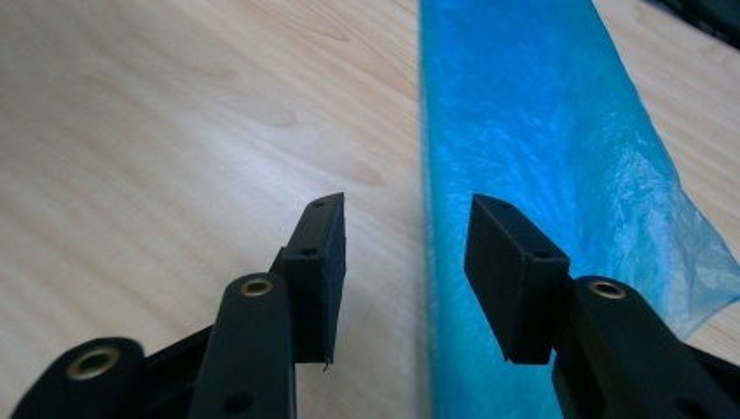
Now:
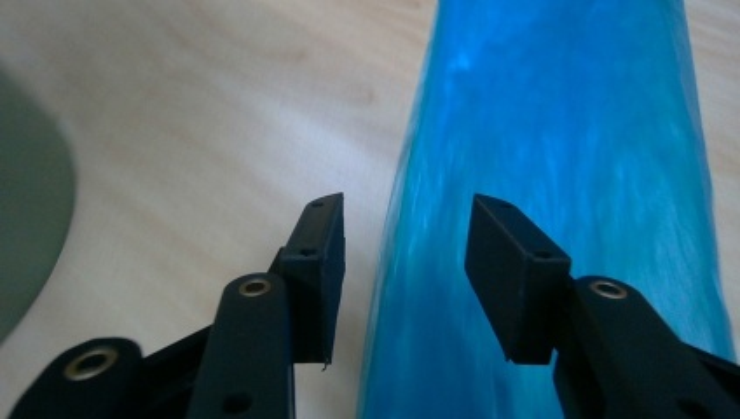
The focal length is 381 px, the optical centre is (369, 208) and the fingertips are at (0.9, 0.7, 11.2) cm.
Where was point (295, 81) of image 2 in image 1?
[223, 101]
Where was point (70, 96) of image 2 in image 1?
out of view
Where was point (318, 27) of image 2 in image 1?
[248, 48]
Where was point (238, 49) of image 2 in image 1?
[164, 63]
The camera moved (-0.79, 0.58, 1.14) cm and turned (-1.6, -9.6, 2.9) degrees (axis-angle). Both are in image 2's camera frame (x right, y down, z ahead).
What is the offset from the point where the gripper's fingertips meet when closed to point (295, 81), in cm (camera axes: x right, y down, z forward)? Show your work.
Same point in image 1: (223, 101)
Lens distortion: small
Corrected for the turn = (223, 101) rotated by (1.6, 9.6, -2.9) degrees = (286, 101)
Shift in y = 101 - 81 = 20 px
Pixels from centre = 101 - 208 = -107 px
Depth = (focal length × move down - pixels from centre × move ahead) / shift = (381 × 0.58 - (-107) × 1.14) / 20 = (220.98 - (-121.98)) / 20 = 342.96 / 20 = 17.1 cm
Right of the camera = (x - centre x) × depth / focal length = (295 - 369) × 17.1 / 381 = -3.3 cm
Down from the camera = (y - centre y) × depth / focal length = (81 - 208) × 17.1 / 381 = -5.7 cm
From the fingertips = (right, down, depth) - fingertips = (-3.3, -5.7, 17.1) - (0.9, 0.7, 11.2) = (-4.2, -6.4, 5.9) cm
Between the fingers? no
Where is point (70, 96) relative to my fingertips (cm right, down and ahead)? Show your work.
Same point in image 1: out of view, so can't triangulate
Estimated depth ≈ 17.6 cm
Right of the camera ≈ -14.0 cm
Down from the camera ≈ -5.2 cm
From the fingertips = (right, down, depth) - fingertips = (-14.0, -5.2, 17.6) - (0.9, 0.7, 11.2) = (-14.9, -5.9, 6.4) cm
Between the fingers? no
